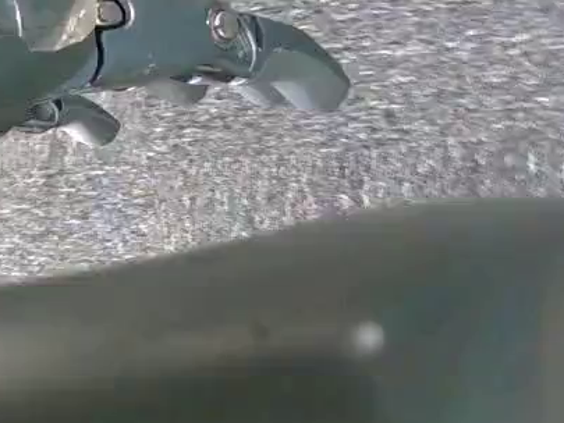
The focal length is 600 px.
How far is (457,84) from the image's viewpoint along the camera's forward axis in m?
0.547

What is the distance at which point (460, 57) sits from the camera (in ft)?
1.790

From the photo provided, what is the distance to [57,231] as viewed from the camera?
0.673 metres

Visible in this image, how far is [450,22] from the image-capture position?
547 millimetres

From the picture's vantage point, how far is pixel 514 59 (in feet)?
1.751

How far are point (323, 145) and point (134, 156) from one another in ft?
0.682

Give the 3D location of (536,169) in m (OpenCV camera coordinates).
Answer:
(0.209, -0.034, 0.531)

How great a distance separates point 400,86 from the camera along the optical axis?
56.0 cm

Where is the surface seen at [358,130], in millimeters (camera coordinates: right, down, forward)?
(68, -75, 571)

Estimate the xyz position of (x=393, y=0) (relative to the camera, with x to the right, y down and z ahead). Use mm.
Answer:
(96, -187, 560)

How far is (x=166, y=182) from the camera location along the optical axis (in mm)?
630

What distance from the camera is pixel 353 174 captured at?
1.883 ft

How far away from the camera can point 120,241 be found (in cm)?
64.9
